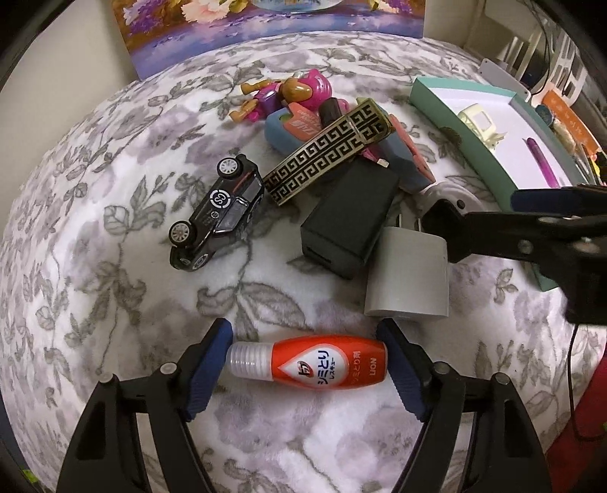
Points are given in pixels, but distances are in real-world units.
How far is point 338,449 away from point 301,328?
0.073 meters

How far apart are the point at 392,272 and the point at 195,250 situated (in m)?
0.094

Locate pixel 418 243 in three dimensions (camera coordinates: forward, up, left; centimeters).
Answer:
(10.4, 0.8, -5.7)

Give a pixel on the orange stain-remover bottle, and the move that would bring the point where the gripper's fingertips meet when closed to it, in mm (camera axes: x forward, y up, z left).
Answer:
(317, 363), offset (-37, -10, -7)

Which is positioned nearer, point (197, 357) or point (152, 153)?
point (197, 357)

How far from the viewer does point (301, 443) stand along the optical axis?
9.7 centimetres

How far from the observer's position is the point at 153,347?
0.115m

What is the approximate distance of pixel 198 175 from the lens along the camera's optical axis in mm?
154

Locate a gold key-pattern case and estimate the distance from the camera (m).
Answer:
(330, 146), 0.106 m

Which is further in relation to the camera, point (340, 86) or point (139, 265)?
point (340, 86)

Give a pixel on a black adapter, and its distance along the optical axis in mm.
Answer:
(351,220), 94 mm

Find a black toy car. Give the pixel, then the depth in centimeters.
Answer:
(218,220), 11.0 centimeters

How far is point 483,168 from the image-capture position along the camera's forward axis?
0.459ft

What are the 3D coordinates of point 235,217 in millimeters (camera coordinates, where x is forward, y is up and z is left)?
(115, 22, 35)

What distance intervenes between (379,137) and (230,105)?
0.166 metres

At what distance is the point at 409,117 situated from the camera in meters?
0.173

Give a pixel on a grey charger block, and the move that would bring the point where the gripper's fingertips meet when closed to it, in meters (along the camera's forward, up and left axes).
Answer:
(408, 279), offset (-0.032, 0.026, -0.049)

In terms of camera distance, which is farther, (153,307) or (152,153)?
(152,153)

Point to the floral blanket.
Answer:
[95,266]

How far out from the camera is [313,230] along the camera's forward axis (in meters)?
0.093

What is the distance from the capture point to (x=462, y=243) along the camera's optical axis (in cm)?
10.0

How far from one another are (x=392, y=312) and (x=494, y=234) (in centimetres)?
6.0

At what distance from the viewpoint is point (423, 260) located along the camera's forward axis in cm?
10.1
